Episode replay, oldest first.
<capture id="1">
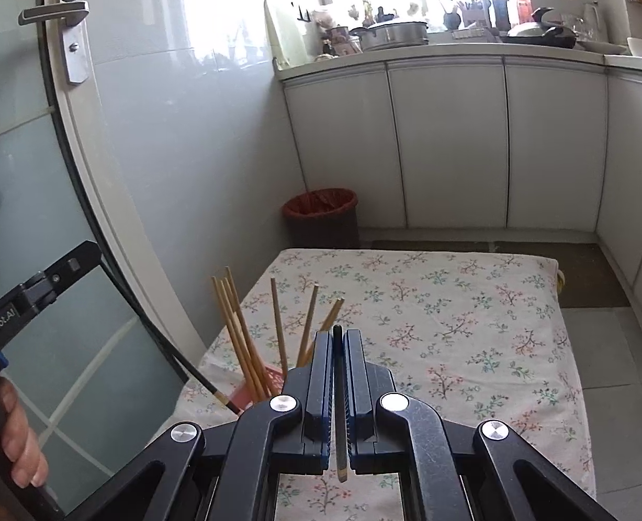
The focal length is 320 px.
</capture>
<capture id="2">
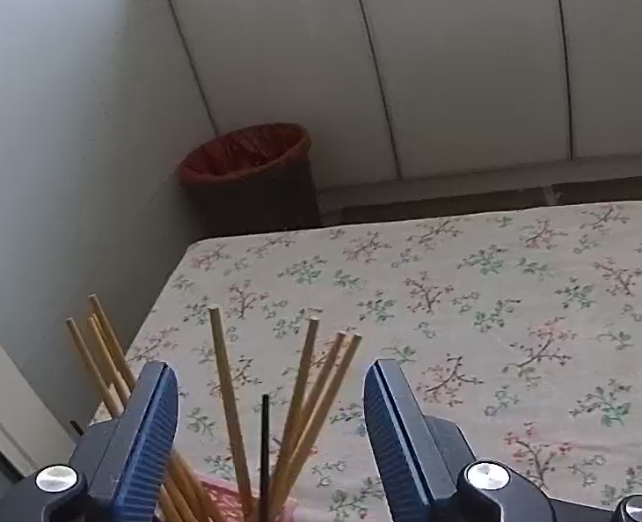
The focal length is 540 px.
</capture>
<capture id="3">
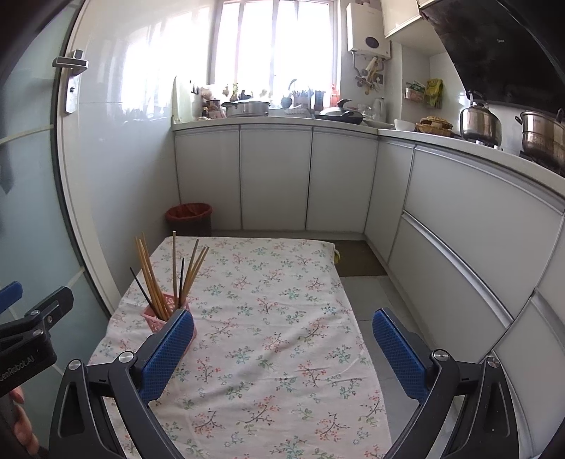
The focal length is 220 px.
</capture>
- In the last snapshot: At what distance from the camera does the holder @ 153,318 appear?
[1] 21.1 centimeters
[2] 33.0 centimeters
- [2]
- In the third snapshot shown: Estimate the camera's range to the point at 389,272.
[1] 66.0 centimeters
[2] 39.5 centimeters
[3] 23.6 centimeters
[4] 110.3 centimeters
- [4]
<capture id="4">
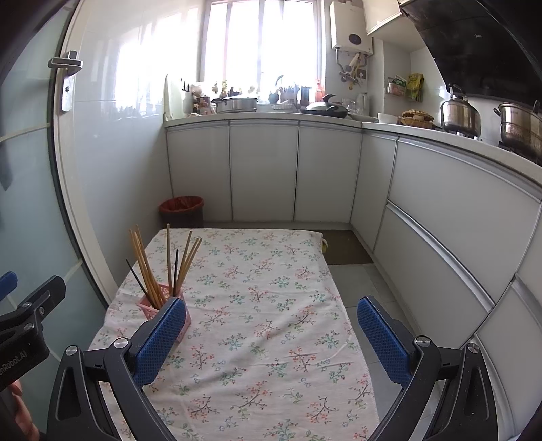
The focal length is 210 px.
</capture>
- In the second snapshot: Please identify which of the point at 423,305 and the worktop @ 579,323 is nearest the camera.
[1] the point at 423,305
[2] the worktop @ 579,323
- [2]
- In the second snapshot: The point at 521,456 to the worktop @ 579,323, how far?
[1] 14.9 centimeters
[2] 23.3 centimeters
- [1]
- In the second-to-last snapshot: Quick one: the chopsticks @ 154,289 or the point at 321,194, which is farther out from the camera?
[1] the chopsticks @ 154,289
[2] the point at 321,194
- [2]
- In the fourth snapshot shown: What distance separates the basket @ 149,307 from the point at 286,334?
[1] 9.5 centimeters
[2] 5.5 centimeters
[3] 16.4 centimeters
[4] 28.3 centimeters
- [4]
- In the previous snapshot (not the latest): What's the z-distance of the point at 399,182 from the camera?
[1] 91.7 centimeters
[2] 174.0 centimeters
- [1]
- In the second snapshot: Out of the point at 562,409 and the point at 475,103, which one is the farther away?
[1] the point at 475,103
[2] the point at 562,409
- [1]
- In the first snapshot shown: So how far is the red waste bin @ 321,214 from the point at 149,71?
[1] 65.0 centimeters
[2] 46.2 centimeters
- [1]
